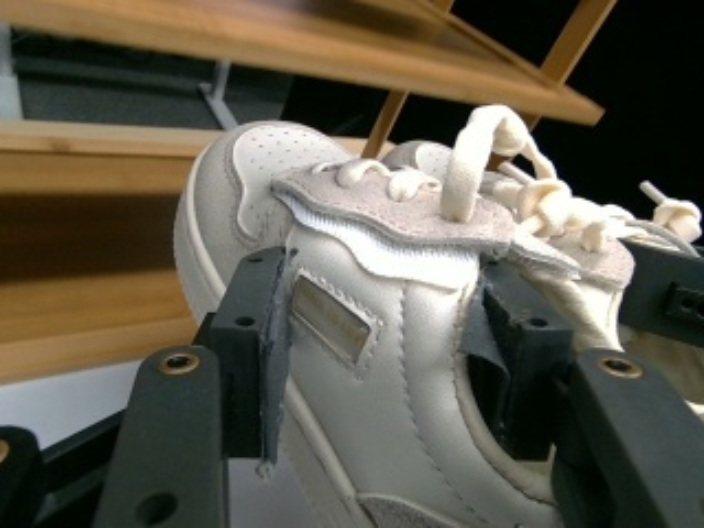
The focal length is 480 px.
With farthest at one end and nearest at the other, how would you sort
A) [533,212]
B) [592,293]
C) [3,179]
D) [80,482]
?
[3,179] > [533,212] > [592,293] > [80,482]

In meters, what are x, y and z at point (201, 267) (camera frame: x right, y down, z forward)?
(-0.042, 0.001, 0.132)

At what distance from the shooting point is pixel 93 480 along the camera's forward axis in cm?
6.2

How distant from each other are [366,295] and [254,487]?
0.20m

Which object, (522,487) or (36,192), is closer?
(522,487)

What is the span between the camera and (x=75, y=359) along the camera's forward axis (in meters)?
0.25

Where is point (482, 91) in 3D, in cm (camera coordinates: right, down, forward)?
(7.0, -9.3, 26.0)

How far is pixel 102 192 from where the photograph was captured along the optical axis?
0.36 metres

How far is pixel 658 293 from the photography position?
12.4 cm

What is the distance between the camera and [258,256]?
96 mm

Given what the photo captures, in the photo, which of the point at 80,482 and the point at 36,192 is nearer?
the point at 80,482

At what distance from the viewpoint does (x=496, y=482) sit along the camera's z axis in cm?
7.9

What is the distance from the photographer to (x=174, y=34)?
162mm

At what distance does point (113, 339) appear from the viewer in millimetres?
266

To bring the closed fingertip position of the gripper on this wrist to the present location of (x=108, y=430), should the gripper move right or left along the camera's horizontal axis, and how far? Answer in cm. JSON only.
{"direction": "left", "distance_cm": 3.8}

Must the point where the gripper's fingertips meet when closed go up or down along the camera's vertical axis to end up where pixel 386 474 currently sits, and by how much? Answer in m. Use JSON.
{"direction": "down", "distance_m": 0.030}

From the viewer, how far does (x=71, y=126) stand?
404mm

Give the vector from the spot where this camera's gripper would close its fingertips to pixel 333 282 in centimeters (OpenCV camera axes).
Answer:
(-0.8, -0.4, -1.9)

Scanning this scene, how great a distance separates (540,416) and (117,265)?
30.0 cm

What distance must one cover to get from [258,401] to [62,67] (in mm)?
2030

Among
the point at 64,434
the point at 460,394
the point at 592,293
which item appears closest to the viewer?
the point at 460,394

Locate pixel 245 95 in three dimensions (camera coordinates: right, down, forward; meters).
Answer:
(-0.468, -0.735, 2.062)

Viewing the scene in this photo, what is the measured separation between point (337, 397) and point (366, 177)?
5.6 cm

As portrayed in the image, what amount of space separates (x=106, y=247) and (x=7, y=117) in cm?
134.1

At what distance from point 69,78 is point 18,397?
1.78 metres

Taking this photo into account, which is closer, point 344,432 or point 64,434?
point 344,432

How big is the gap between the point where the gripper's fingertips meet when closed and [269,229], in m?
0.03
